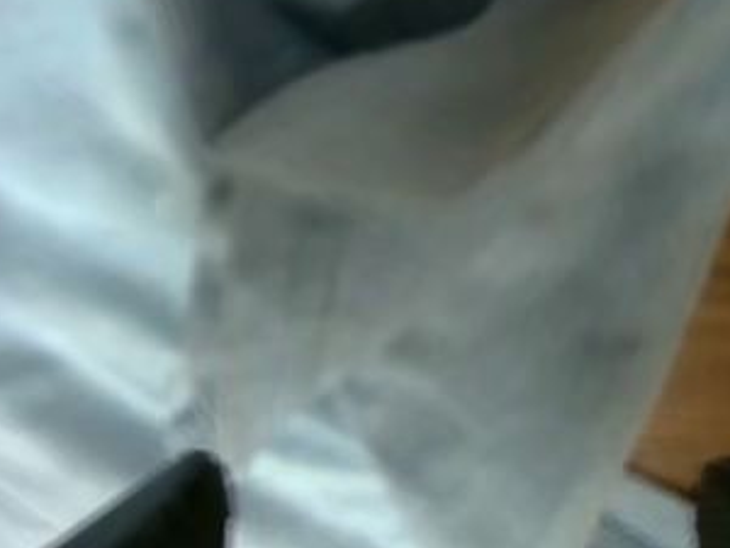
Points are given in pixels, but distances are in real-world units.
Could you work out the distance between pixel [281, 349] and pixel [346, 81]? Roughly is fine.
Answer:
About 6 cm apart.
How far into the scene is pixel [332, 359], counting from the camera? Roughly is fine.
Answer:
Somewhere near 15 cm.
Tell me how far it is between pixel [646, 427] and pixel [534, 286]. Roughly is fine.
Answer:
Approximately 4 cm.
Distance of pixel [281, 349] from the lens? Roughly is fine.
Answer:
Estimated at 15 cm.
Based on this photo, what's the distance between pixel [278, 417] and pixel [332, 359]? Roughly is fine.
Answer:
Looks like 2 cm.
